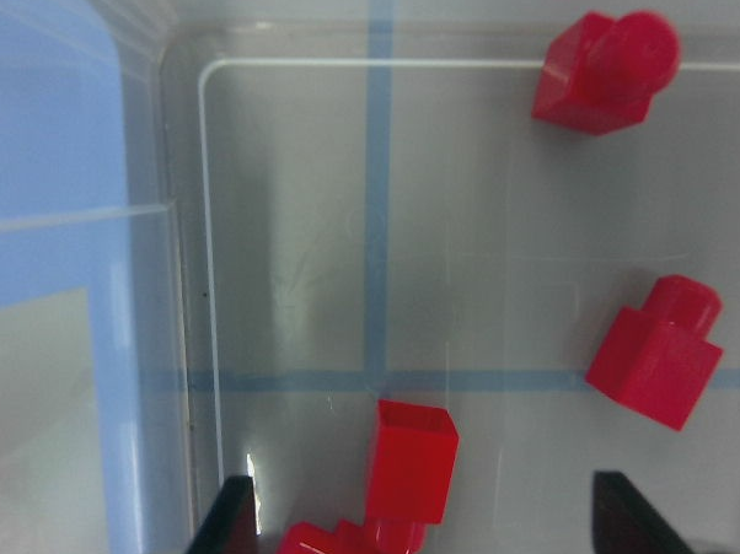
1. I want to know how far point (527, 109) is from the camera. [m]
0.269 m
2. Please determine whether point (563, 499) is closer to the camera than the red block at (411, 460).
no
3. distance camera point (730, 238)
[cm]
28.2 cm
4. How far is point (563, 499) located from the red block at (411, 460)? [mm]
106 mm
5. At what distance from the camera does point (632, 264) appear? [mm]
282 mm
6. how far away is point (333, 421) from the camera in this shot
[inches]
11.4 in
